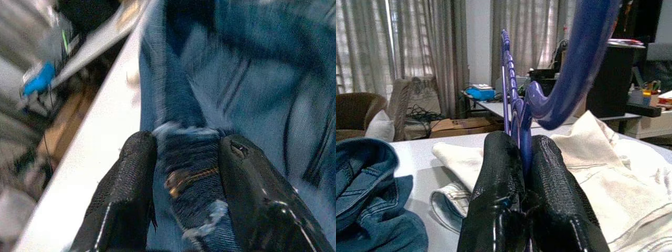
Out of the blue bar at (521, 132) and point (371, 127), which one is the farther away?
Point (371, 127)
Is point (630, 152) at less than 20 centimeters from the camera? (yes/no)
No
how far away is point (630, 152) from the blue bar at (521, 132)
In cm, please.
39.5 centimeters
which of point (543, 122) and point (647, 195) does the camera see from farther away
Point (647, 195)
